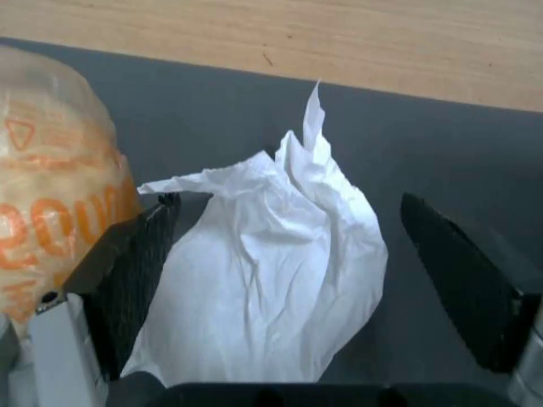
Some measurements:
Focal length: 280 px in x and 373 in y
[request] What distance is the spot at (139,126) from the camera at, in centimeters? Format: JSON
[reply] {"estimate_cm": 16.5}
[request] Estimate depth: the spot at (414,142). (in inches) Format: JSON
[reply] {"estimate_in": 7.5}
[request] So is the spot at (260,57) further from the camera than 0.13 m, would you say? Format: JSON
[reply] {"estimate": true}
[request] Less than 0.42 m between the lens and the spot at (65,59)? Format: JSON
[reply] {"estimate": true}
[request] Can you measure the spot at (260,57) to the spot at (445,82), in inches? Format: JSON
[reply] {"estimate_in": 6.1}
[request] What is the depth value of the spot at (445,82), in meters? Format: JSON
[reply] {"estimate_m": 0.231}
